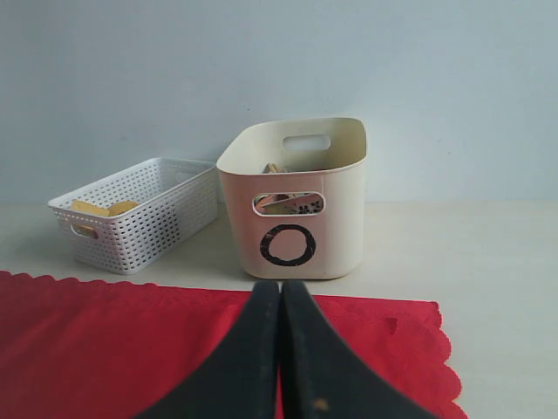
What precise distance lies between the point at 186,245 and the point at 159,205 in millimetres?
79

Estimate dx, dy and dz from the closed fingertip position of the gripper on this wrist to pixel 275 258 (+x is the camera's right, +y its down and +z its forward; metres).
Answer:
(-0.003, 0.045, 0.388)

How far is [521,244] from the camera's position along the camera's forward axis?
1.796ft

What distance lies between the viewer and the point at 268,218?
0.483 metres

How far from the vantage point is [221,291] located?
504 millimetres

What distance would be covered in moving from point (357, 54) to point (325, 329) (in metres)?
0.589

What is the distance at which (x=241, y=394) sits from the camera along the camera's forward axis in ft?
0.217

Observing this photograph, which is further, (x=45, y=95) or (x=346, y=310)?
(x=45, y=95)

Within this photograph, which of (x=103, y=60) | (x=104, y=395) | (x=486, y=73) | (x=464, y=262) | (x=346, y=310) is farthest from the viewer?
(x=103, y=60)

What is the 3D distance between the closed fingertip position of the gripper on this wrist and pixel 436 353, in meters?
0.318

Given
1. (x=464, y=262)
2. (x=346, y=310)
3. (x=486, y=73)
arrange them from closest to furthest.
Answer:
(x=346, y=310) → (x=464, y=262) → (x=486, y=73)

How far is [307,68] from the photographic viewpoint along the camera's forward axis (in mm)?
646

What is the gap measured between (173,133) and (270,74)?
20.4cm

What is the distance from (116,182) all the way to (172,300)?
11.08 inches

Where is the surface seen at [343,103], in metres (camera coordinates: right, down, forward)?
(0.100, -0.135, 0.654)

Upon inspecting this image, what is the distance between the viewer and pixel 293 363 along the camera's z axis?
0.269ft

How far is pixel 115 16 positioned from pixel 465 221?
2.016ft

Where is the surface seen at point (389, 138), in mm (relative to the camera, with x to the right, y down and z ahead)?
(171, -83, 659)

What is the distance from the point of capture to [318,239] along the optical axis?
0.488 meters

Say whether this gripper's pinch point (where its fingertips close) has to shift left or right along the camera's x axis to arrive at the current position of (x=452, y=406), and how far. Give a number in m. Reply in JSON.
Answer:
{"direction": "right", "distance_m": 0.136}

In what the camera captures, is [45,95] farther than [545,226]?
Yes

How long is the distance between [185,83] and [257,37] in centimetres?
14.3

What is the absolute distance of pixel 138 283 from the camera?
1.816 feet

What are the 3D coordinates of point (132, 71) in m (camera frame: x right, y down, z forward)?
(-0.239, -0.200, 0.713)

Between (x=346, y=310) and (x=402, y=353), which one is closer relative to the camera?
(x=402, y=353)

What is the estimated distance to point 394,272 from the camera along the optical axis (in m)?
0.517

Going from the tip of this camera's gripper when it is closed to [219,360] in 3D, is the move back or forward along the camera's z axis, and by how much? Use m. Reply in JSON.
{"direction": "back", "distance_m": 0.043}
